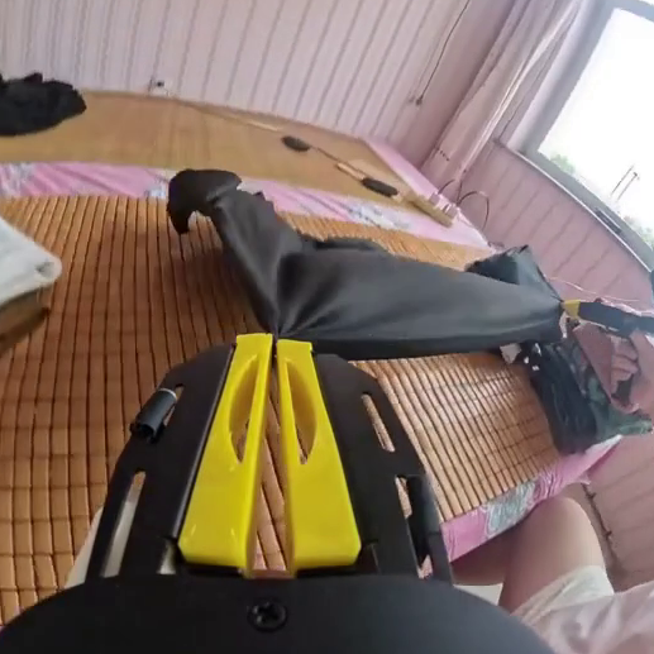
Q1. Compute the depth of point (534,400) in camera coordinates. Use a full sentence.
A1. Looking through the camera, point (534,400) is about 0.81 metres away.

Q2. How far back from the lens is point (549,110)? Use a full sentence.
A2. The camera sees point (549,110) at a depth of 1.78 metres.

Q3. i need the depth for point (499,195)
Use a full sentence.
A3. Measured from the camera, point (499,195) is 2.05 metres away.

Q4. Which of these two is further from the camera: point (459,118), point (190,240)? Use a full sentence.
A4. Of the two, point (459,118) and point (190,240), the farther is point (459,118).

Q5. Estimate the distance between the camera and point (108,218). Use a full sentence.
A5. The scene depth at point (108,218) is 0.63 metres.

